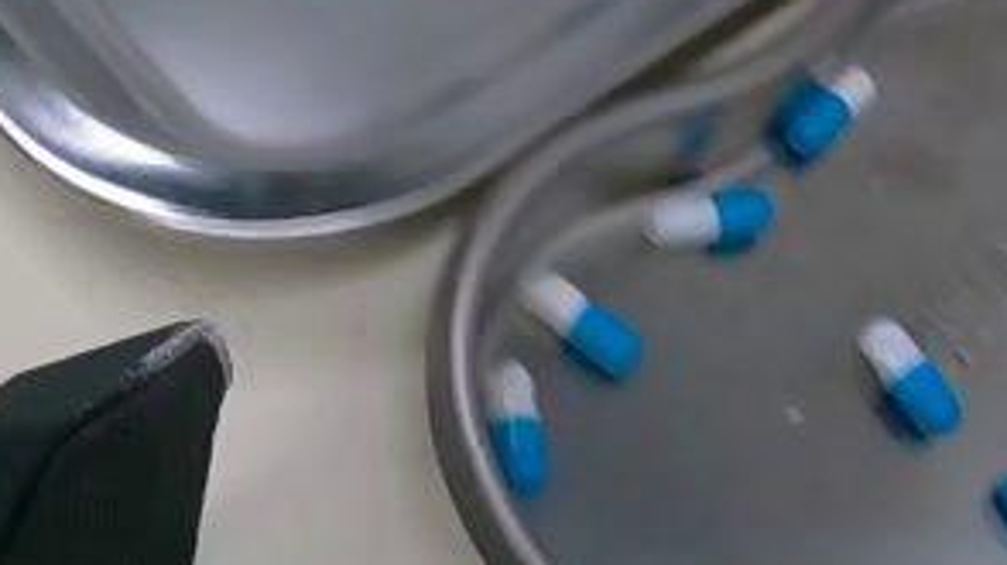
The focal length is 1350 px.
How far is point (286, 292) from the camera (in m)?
0.20
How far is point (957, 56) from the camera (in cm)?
24.6
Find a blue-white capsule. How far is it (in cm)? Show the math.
Position in the image: (597, 333)
Opposite edges: (537, 278), (629, 370)
Apparent size = sqrt((629 - 537)**2 + (370 - 278)**2) = 130 px
Physical size ~ 2.0 cm
Distance from the camera = focal length * physical size / apparent size = 1350 * 2.0 / 130 = 20.8 cm
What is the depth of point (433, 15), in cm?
24.0
